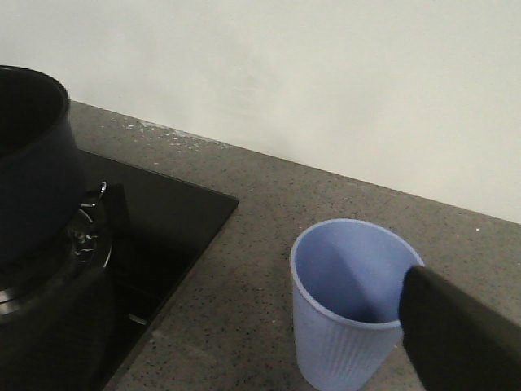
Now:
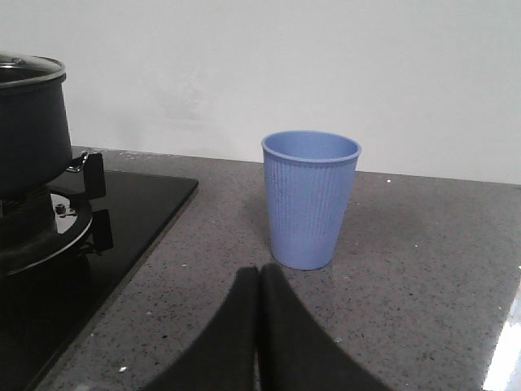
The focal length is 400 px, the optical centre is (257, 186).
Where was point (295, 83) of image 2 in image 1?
[377, 89]
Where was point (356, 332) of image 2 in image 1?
out of view
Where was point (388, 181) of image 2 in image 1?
[477, 230]
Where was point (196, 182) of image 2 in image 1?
[236, 202]
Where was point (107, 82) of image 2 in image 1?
[154, 54]
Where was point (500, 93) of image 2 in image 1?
out of view
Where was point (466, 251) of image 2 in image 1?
out of view
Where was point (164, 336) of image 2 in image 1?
out of view
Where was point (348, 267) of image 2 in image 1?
out of view
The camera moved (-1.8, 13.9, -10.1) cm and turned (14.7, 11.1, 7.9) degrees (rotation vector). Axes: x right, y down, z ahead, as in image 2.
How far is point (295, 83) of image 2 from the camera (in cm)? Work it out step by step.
In image 1: (377, 89)
Lens distortion: small
With the camera's turn undone = (377, 89) rotated by (-14.7, -11.1, -7.9) degrees = (287, 186)
Shift in y = 186 - 83 = 103 px
Pixels from centre = 186 - 186 = 0 px
Depth = (focal length * move down - pixels from centre * move ahead) / shift = (400 * 13.9 - 0 * (-10.1)) / 103 = (5560 - 0) / 103 = 5560 / 103 = 54.0 cm
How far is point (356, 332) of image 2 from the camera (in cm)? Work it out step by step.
In image 1: out of view, so can't triangulate
Estimated depth ~ 28.4 cm
